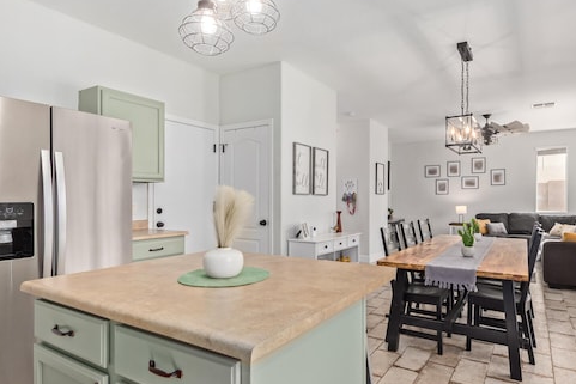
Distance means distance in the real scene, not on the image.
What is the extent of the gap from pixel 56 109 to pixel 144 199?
1.39m

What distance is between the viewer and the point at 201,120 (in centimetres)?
435

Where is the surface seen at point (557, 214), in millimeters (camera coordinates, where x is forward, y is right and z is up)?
(7334, 5592, -472)

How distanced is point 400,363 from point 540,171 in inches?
281

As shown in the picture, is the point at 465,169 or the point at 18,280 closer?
the point at 18,280

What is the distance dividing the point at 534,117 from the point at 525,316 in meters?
5.15

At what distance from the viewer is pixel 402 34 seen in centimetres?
324

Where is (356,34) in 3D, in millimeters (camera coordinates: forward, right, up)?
(3288, 612, 1399)

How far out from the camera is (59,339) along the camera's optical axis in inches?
52.6

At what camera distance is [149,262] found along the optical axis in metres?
1.82

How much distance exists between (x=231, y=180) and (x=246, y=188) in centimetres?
22

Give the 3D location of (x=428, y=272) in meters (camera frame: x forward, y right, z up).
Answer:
(2.62, 1.01, -0.58)

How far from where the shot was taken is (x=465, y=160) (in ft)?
28.1

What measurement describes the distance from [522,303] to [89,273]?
272 centimetres

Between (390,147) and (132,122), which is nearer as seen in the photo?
(132,122)

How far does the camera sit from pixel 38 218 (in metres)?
2.39

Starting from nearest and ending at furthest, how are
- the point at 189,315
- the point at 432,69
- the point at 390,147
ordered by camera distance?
1. the point at 189,315
2. the point at 432,69
3. the point at 390,147

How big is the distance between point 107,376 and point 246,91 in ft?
11.8

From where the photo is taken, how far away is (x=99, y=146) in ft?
8.83

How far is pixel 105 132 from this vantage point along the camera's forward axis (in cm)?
273

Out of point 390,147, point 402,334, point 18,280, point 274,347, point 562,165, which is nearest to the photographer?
point 274,347

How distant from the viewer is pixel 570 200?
7346mm

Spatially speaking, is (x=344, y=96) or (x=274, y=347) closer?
(x=274, y=347)
